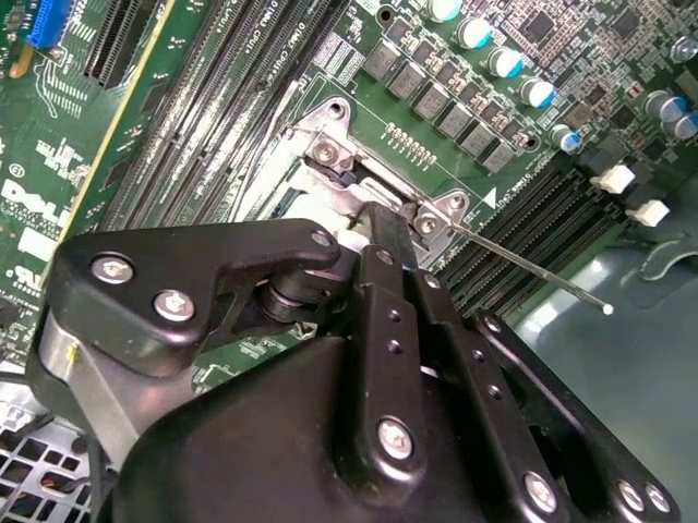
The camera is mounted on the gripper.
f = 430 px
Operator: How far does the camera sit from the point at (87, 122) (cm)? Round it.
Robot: Maybe 15 centimetres.
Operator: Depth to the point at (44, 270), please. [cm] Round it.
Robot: 18 centimetres.
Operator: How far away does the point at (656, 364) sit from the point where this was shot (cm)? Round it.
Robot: Somewhere near 14 centimetres.
